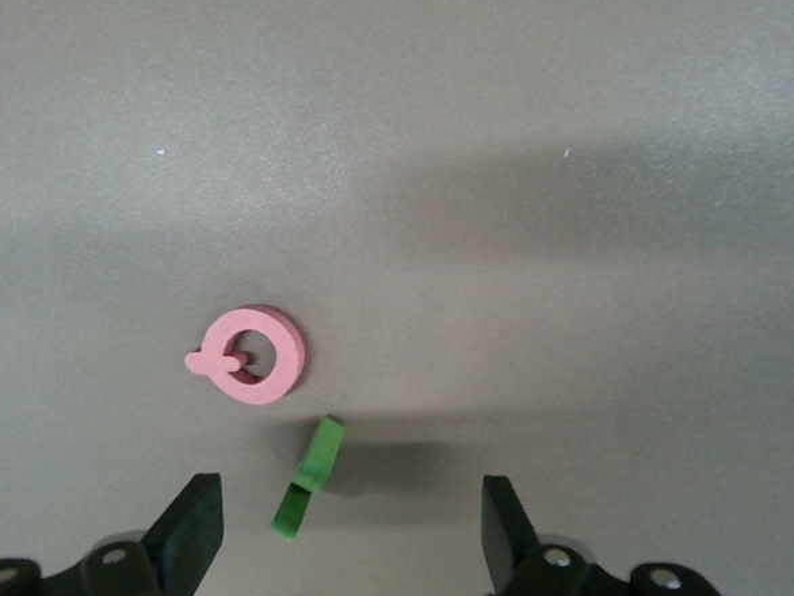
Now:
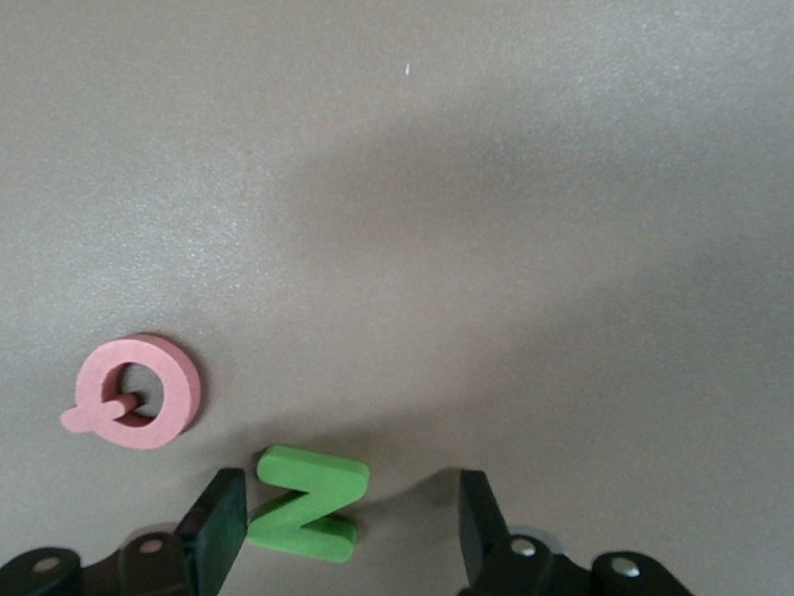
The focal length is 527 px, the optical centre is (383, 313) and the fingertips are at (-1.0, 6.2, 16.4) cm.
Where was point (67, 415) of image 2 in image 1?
[190, 357]
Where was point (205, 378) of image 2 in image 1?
[309, 354]
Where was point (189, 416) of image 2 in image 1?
[290, 385]
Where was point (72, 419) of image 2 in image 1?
[194, 361]
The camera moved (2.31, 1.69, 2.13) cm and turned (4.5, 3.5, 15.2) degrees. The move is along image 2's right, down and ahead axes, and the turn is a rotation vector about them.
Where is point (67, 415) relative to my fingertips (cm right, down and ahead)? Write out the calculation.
Match in image 1: (190, 357)
Lens distortion: small
Corrected for the turn = (190, 357) rotated by (-4.5, -3.5, -15.2) degrees = (175, 456)
Parallax in x = 175 - 67 = 108 px
Pixels from centre = 175 - 383 = -208 px
Depth = (focal length * move right - pixels from centre * move ahead) / parallax = (527 * 2.31 - (-208) * 2.13) / 108 = (1217.37 - (-443.04)) / 108 = 1660.41 / 108 = 15.4 cm
Right of the camera: about -9.4 cm
Down from the camera: about 3.0 cm
From the fingertips = (right, down, depth) - fingertips = (-9.4, 3.0, 15.4) - (-1.0, 6.2, 16.4) = (-8.4, -3.2, -1.0) cm
Would the fingertips close on that exact spot? no
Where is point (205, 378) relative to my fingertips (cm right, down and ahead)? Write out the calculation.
Match in image 1: (309, 354)
Lens distortion: small
Corrected for the turn = (309, 354) rotated by (-4.5, -3.5, -15.2) degrees = (294, 419)
Parallax in x = 294 - 205 = 89 px
Pixels from centre = 294 - 383 = -89 px
Depth = (focal length * move right - pixels from centre * move ahead) / parallax = (527 * 2.31 - (-89) * 2.13) / 89 = (1217.37 - (-189.57)) / 89 = 1406.94 / 89 = 15.8 cm
Right of the camera = (x - centre x) * depth / focal length = (205 - 383) * 15.8 / 527 = -5.3 cm
Down from the camera = (y - centre y) * depth / focal length = (378 - 313) * 15.8 / 527 = 1.9 cm
From the fingertips = (right, down, depth) - fingertips = (-5.3, 1.9, 15.8) - (-1.0, 6.2, 16.4) = (-4.3, -4.3, -0.6) cm
Would the fingertips close on that exact spot? no
